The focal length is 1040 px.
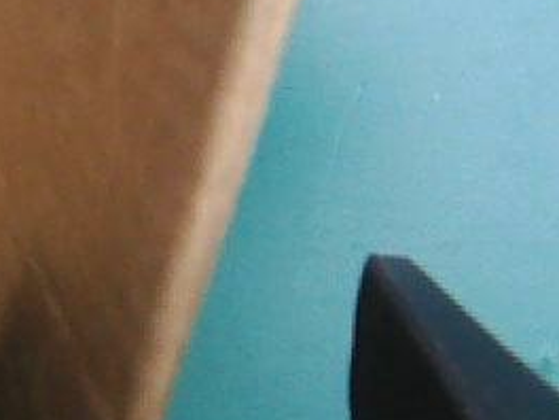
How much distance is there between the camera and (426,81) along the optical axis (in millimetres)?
203

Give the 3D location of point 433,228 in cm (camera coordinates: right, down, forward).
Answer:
(2.9, 0.3, 21.0)

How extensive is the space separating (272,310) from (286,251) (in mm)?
12

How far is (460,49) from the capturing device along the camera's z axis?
20.2 centimetres

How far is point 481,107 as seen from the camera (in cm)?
20.6

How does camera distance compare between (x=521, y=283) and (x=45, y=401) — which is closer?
(x=45, y=401)

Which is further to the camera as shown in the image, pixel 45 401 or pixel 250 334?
pixel 250 334

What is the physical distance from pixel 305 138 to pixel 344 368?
0.152 ft

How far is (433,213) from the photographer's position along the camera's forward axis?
0.209 metres

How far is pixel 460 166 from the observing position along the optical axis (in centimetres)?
20.8

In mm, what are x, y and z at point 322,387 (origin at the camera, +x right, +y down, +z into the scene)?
(8, 34, 217)

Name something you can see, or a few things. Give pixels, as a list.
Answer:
- wall (157, 18)

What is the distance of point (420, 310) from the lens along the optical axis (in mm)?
108

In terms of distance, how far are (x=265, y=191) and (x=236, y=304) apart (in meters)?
0.023

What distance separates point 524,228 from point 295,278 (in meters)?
0.045

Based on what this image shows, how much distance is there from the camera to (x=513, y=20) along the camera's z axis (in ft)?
0.663

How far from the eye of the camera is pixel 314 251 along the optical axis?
0.208m
